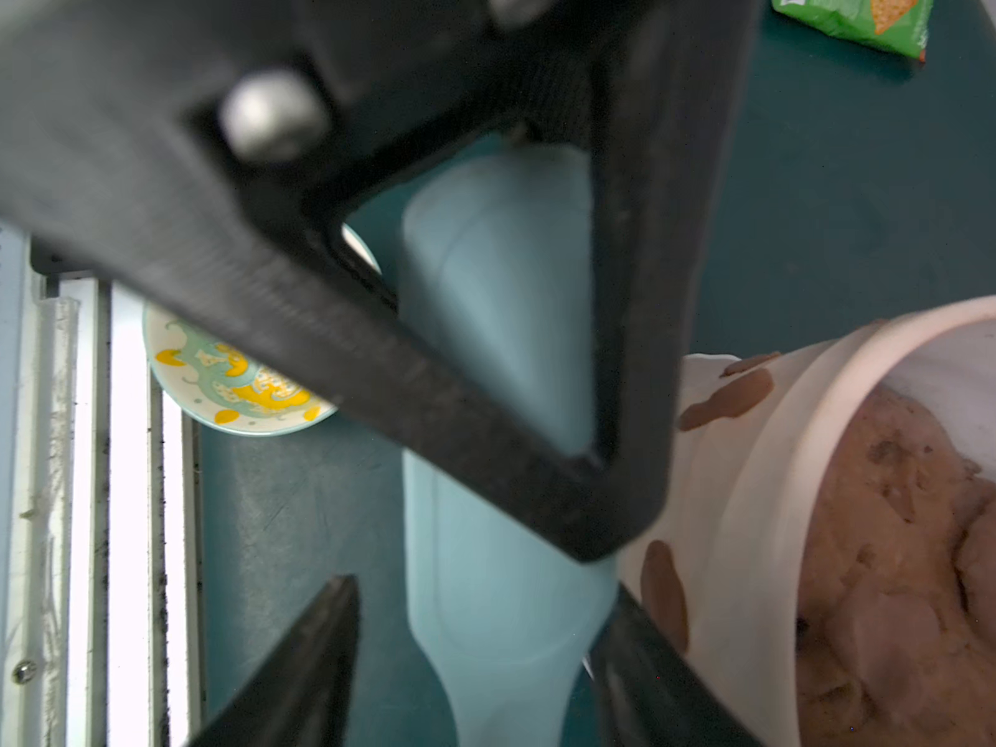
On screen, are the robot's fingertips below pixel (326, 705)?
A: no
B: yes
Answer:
A
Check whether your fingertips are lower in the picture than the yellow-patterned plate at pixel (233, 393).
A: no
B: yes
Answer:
B
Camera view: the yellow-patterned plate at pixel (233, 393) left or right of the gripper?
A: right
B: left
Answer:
B
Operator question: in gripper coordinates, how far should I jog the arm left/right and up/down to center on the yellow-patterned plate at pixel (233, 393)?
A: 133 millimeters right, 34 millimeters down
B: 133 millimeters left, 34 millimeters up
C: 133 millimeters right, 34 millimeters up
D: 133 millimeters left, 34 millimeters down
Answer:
D
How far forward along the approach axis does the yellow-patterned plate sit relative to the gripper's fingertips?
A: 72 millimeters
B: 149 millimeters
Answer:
B
